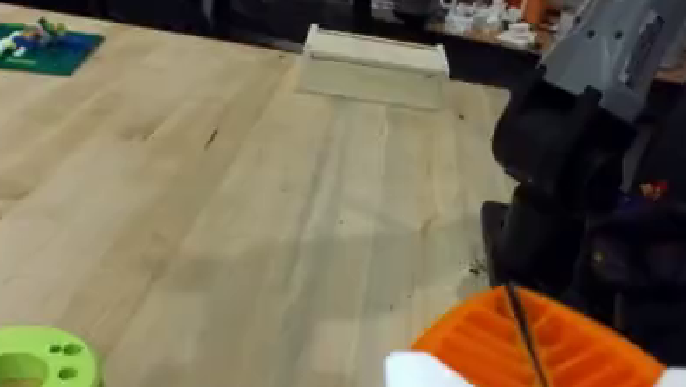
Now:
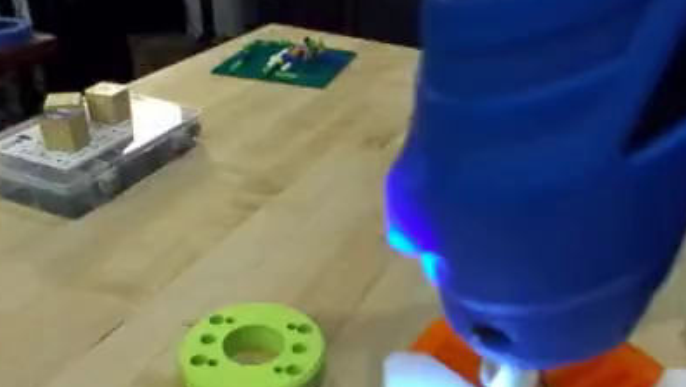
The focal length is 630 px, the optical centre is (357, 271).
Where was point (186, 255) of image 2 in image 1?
out of view
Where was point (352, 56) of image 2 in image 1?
[100, 40]
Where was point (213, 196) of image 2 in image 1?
out of view
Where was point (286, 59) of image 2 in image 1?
[19, 44]
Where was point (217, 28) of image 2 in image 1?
out of view
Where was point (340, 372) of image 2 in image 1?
out of view
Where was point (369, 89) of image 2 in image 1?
[123, 75]
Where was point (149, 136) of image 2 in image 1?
out of view
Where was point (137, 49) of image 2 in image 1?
out of view
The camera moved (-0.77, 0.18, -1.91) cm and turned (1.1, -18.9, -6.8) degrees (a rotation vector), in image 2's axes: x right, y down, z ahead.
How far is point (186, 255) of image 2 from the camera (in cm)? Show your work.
In image 1: out of view, so can't triangulate
Depth by eye: about 50.3 cm
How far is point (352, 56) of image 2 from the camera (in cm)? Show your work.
In image 1: (100, 40)
Lens distortion: small
Corrected for the turn = (100, 40) rotated by (-1.1, 18.9, 6.8) degrees = (347, 54)
Shift in x = 347 - 352 = -5 px, too small to triangulate
Depth by eye: about 94.4 cm
